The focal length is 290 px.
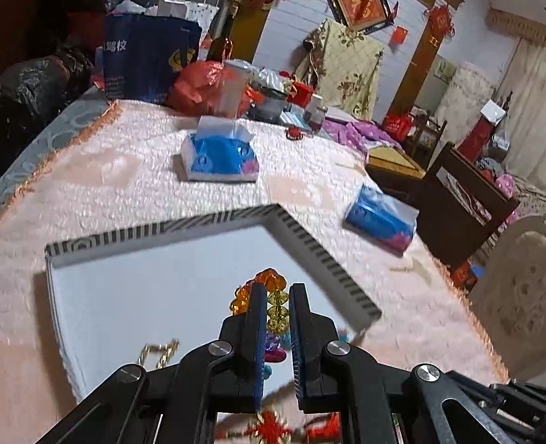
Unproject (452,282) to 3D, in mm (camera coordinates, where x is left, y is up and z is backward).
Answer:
(-360, -121, -497)

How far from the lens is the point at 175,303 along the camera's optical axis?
292 mm

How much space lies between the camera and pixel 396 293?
0.42m

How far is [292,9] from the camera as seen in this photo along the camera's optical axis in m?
2.23

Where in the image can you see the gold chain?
[159, 352]

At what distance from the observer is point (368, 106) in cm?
292.9

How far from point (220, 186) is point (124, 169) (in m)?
0.17

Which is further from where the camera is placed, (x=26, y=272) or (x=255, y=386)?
(x=26, y=272)

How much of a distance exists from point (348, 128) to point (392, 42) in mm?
1413

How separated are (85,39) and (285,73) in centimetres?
214.2

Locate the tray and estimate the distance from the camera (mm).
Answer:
[327, 264], 386 mm

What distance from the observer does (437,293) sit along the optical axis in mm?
454

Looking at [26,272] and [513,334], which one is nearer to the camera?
[26,272]

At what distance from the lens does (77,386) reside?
169 millimetres

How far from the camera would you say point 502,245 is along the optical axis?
716 millimetres

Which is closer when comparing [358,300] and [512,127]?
[358,300]

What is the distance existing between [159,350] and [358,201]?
16.35 inches

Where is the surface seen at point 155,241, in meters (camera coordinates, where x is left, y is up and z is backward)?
(0.145, -0.023, -0.340)

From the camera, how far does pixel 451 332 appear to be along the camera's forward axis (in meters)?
0.39
